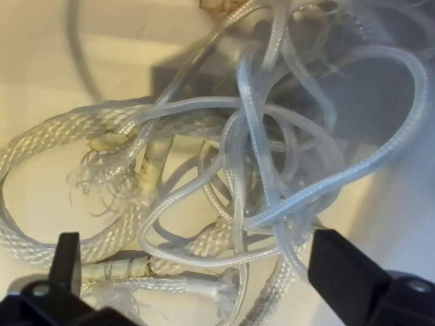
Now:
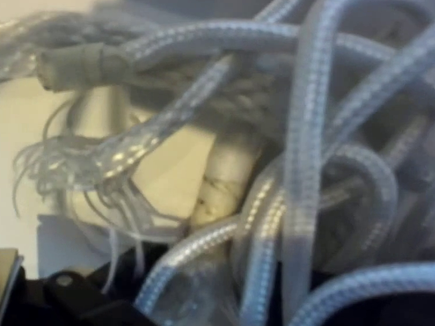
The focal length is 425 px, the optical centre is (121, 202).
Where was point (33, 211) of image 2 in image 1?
[78, 200]
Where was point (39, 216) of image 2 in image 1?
[81, 201]
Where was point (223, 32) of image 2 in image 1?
[145, 112]
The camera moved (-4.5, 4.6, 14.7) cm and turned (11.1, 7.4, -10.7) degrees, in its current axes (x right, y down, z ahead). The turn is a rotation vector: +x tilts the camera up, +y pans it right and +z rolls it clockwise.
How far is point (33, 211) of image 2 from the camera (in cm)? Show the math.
Match in image 1: (78, 200)
Lens distortion: small
Without the rotation = (78, 200) rotated by (-11.1, -7.4, 10.7) degrees = (14, 270)
Shift in y = 270 - 211 = 59 px
Pixels from centre = 270 - 202 = 68 px
Depth = (focal length × move down - pixels from centre × move ahead) / shift = (425 × 4.6 - 68 × 14.7) / 59 = (1955 - 999.6) / 59 = 955.4 / 59 = 16.2 cm
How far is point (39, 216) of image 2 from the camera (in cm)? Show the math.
Match in image 1: (81, 201)
Lens distortion: small
Without the rotation = (81, 201) rotated by (-11.1, -7.4, 10.7) degrees = (17, 272)
Shift in y = 272 - 216 = 56 px
Pixels from centre = 272 - 202 = 70 px
Depth = (focal length × move down - pixels from centre × move ahead) / shift = (425 × 4.6 - 70 × 14.7) / 56 = (1955 - 1029) / 56 = 926 / 56 = 16.5 cm
